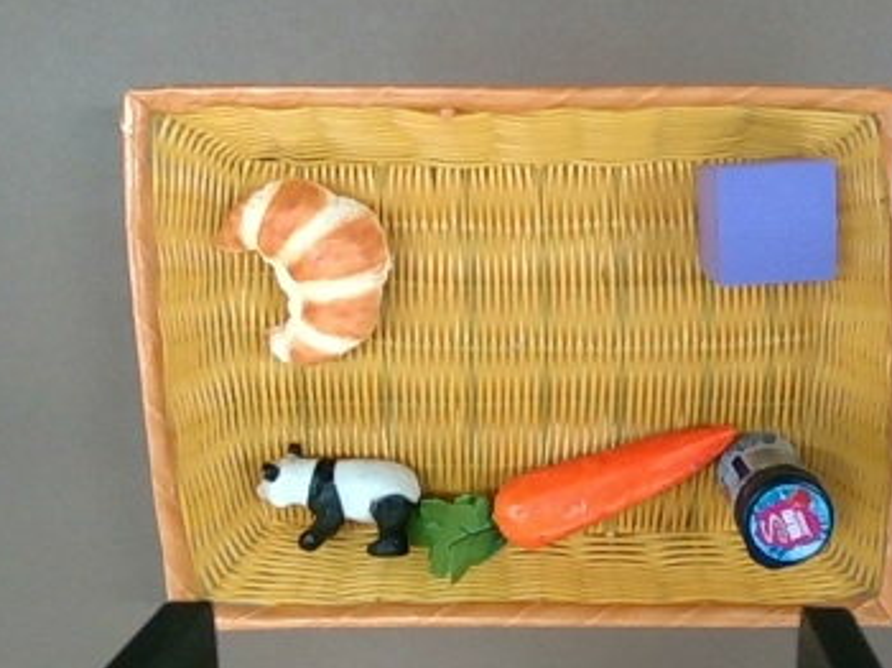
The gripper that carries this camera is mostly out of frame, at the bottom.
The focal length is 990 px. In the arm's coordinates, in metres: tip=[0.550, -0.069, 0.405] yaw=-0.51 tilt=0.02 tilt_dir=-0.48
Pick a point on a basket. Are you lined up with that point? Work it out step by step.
Basket: pixel (556, 325)
Spot straight below the gripper: (538, 338)
Offset right in the picture ≈ 0.011 m
Offset up in the picture ≈ 0.007 m
Picture right, in the arm's axes = (cos(yaw), sin(yaw)) = (cos(-0.51), sin(-0.51)) = (0.873, -0.488)
Picture up, in the arm's axes = (-sin(yaw), cos(yaw)) = (0.488, 0.873)
Move = offset right × picture right + offset up × picture up = 0.011 × (0.873, -0.488) + 0.007 × (0.488, 0.873) = (0.013, 0.001) m
Goal = tip + move = (0.550, -0.069) + (0.013, 0.001) = (0.563, -0.068) m
Length of the move = √(0.013² + 0.001²) = 0.013 m
Lined up (within 0.02 m)? 0.013 < 0.02, so yes
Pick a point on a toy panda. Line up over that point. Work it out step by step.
Toy panda: pixel (365, 490)
Spot straight below the gripper: (538, 338)
Offset right in the picture ≈ -0.097 m
Offset up in the picture ≈ -0.079 m
Picture right, in the arm's axes = (cos(yaw), sin(yaw)) = (cos(-0.51), sin(-0.51)) = (0.873, -0.488)
Picture up, in the arm's axes = (-sin(yaw), cos(yaw)) = (0.488, 0.873)
Move = offset right × picture right + offset up × picture up = -0.097 × (0.873, -0.488) + (-0.079) × (0.488, 0.873) = (-0.123, -0.022) m
Goal = tip + move = (0.550, -0.069) + (-0.123, -0.022) = (0.427, -0.091) m
Length of the move = √((-0.123)² + (-0.022)²) = 0.125 m
Lined up to begin with (within 0.02 m)? 0.125 ≥ 0.02, so no
